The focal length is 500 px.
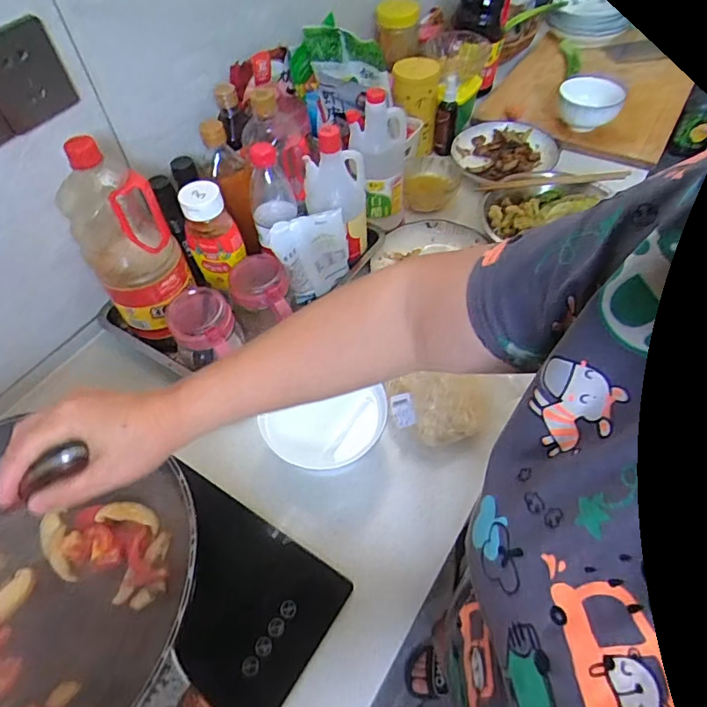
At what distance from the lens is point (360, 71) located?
2.752ft

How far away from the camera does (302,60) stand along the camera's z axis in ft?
2.798

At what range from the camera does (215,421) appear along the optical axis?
364 mm

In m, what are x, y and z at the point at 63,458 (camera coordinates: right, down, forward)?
(-0.189, 0.068, 0.325)

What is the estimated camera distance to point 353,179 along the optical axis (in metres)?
0.748

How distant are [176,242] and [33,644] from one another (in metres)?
0.479

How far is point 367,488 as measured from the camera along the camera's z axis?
1.949 ft

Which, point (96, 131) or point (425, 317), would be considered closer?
point (425, 317)

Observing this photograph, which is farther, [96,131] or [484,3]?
[484,3]

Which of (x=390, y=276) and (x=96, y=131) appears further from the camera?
(x=96, y=131)

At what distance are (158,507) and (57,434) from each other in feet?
0.672

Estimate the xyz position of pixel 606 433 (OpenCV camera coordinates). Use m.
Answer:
(0.129, 0.041, 0.255)

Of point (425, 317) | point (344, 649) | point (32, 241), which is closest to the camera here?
point (425, 317)

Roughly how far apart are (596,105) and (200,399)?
1.009m

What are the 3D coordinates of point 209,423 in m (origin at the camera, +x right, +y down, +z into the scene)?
(-0.105, 0.051, 0.362)

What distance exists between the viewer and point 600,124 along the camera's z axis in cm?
99.0

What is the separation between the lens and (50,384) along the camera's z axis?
2.157 ft

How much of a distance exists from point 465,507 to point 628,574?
35.3 cm

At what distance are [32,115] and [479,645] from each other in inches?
26.71

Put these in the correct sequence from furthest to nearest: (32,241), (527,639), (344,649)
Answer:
(32,241) > (344,649) > (527,639)

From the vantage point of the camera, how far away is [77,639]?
450mm

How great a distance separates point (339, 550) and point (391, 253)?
0.472 meters

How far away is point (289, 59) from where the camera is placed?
82.1 centimetres
